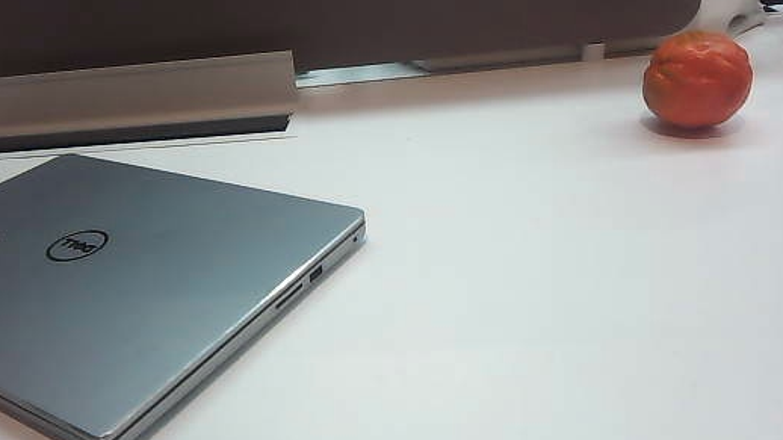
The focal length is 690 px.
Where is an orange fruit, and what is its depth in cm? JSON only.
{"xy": [699, 76], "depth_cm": 51.4}
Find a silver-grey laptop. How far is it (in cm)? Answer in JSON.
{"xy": [80, 294], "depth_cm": 40.6}
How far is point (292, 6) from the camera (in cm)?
72.4
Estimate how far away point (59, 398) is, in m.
0.326
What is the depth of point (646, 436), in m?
0.291
